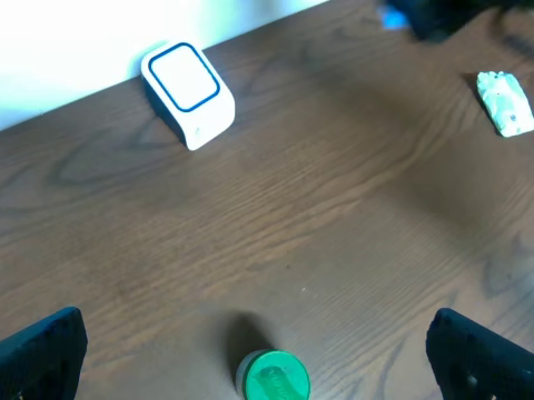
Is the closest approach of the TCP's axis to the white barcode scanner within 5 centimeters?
nope
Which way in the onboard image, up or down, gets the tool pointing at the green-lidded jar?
The answer is down.
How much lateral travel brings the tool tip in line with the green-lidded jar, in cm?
Around 1.8 centimeters right.
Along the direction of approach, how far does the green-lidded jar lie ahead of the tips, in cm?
17.4 centimeters forward.
